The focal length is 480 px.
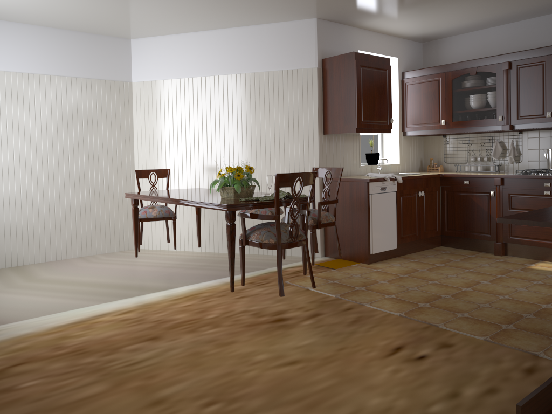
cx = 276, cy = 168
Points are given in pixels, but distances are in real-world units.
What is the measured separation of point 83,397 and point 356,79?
137 inches

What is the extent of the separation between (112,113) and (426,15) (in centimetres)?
356

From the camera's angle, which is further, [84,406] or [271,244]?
[271,244]

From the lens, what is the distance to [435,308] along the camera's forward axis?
3.20 metres

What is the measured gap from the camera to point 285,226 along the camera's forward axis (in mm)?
3049

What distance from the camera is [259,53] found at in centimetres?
506

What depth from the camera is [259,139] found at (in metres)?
5.08

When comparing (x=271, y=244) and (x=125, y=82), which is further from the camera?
(x=125, y=82)

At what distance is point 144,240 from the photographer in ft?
18.3

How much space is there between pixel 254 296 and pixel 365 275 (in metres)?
1.07

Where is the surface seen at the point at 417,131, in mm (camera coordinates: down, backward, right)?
(-445, -5642, 1675)

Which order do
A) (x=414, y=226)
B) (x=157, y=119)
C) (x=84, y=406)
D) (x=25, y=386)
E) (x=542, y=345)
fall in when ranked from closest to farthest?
1. (x=84, y=406)
2. (x=25, y=386)
3. (x=542, y=345)
4. (x=414, y=226)
5. (x=157, y=119)

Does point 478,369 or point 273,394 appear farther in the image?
point 478,369

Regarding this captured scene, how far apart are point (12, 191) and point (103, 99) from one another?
1.34 m

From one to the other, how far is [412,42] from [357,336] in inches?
167

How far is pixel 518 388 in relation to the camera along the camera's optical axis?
2.11 m

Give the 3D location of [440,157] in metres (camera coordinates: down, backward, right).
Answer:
(-0.14, -5.92, 2.04)

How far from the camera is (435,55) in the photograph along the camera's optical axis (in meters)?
5.92

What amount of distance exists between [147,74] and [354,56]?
2.42 metres

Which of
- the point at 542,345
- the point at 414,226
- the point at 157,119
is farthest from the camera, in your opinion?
the point at 157,119

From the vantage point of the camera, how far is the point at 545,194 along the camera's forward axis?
14.6ft

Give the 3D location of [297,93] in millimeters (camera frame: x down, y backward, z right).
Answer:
(-780, -4934, 226)

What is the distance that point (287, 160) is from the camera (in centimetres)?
499
